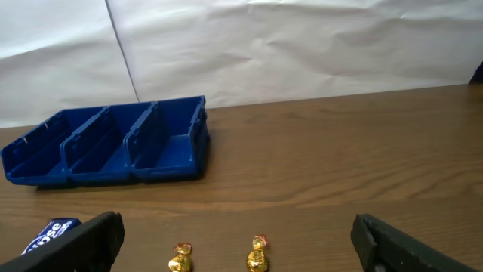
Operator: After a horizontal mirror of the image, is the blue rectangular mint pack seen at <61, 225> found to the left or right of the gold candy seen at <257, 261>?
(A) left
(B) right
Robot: (B)
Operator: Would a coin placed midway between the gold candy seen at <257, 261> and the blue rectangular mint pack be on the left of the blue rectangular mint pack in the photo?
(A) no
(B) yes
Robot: (A)
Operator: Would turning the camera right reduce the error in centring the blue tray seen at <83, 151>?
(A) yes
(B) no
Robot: (B)
